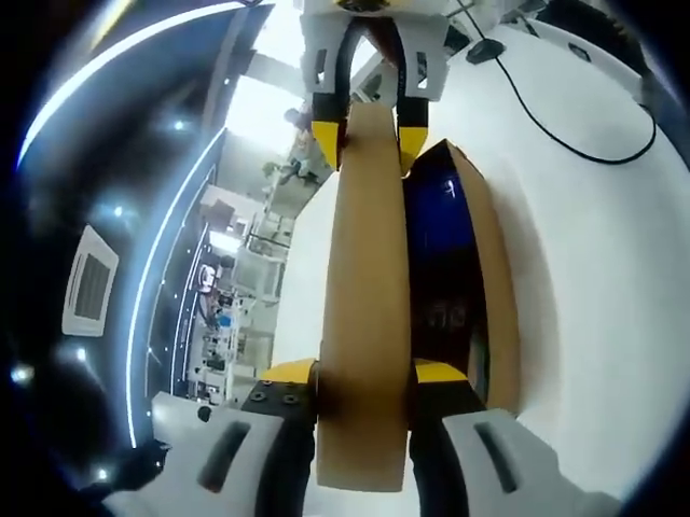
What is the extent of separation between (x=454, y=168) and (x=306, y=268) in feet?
2.066

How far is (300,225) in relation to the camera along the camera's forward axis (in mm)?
1022

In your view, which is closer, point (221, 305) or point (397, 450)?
point (397, 450)

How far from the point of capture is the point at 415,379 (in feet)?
0.299

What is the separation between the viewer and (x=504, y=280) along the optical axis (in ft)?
0.601

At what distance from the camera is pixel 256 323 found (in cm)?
266.2

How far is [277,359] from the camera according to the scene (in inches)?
30.78

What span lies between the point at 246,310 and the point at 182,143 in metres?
3.864

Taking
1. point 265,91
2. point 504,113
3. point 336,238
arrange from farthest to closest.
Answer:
1. point 265,91
2. point 504,113
3. point 336,238

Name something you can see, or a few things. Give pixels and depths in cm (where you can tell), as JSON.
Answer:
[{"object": "lid", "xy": [364, 324], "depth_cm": 10.5}, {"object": "open shoe box", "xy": [498, 291], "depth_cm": 16.5}, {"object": "table", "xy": [604, 269]}]

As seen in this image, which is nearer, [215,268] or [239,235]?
[215,268]

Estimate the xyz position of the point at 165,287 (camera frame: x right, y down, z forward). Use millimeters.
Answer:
(-4573, 546, 3986)

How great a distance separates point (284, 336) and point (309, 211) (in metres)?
0.525

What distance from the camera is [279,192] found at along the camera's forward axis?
155.79 inches

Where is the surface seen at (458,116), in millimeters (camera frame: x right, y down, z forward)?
(188, -275, 330)

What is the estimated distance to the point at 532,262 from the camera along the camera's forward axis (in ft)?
0.614

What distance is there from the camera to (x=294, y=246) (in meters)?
1.007

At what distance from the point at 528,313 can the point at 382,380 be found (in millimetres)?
180
